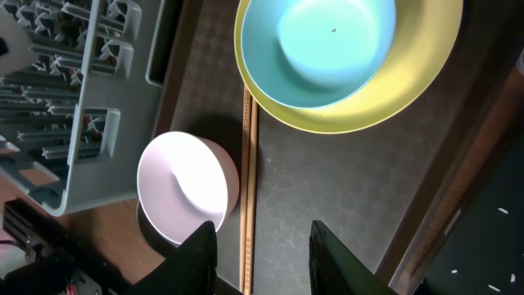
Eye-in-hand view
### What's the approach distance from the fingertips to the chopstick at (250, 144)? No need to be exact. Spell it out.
Nineteen centimetres

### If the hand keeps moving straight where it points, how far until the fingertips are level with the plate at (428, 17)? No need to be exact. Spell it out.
Sixteen centimetres

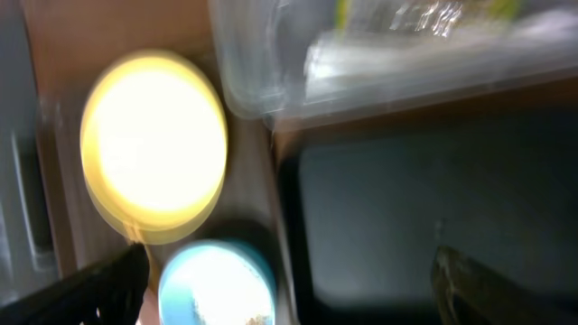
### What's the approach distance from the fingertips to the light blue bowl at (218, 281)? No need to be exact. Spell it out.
Sixteen centimetres

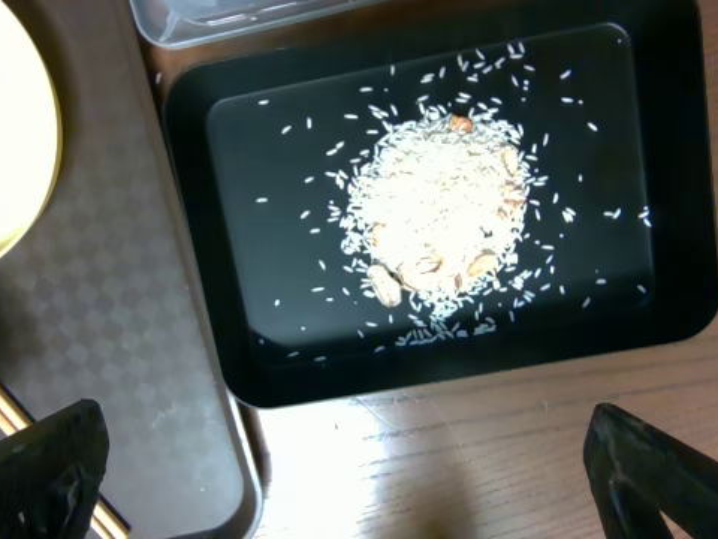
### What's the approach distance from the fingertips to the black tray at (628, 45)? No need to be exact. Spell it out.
Twenty-three centimetres

